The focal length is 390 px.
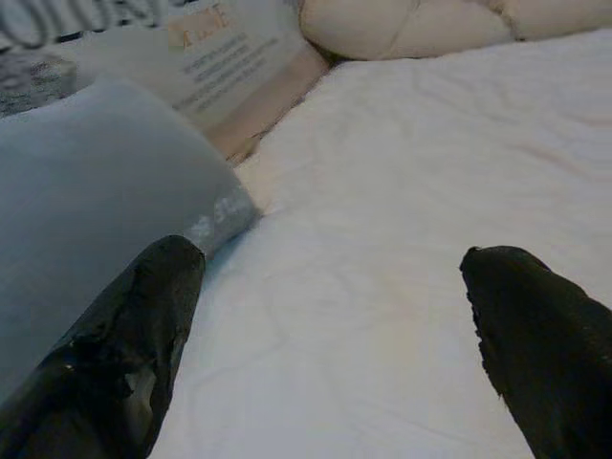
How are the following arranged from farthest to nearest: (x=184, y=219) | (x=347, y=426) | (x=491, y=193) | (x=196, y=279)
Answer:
(x=491, y=193)
(x=184, y=219)
(x=347, y=426)
(x=196, y=279)

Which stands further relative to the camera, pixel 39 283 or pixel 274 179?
pixel 274 179

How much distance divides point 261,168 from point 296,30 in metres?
0.535

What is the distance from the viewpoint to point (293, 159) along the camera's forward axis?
0.656m

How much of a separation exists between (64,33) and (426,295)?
1.704ft

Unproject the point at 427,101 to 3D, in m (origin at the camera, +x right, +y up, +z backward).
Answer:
(0.235, 0.244, -0.747)

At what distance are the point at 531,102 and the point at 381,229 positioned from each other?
1.372 feet

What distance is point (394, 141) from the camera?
0.639m

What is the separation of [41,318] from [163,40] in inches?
19.08

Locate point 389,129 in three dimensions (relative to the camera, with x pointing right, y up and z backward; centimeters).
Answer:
(14.6, 17.2, -67.7)

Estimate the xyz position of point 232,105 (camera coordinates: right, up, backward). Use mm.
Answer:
(-140, 235, -743)

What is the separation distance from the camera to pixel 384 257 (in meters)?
0.414

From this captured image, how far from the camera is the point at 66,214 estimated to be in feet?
1.018

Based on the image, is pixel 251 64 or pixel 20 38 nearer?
pixel 20 38

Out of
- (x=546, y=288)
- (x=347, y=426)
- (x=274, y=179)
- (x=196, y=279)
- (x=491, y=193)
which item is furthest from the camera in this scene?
(x=274, y=179)

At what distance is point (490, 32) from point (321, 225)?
0.788 m

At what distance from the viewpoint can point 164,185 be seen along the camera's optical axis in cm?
38.4

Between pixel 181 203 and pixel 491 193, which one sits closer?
pixel 181 203

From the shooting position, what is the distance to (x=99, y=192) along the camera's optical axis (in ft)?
1.095

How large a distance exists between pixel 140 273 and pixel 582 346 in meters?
0.080

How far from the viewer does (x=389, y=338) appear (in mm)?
330

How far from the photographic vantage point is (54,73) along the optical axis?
45.8cm

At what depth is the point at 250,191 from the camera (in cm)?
59.3
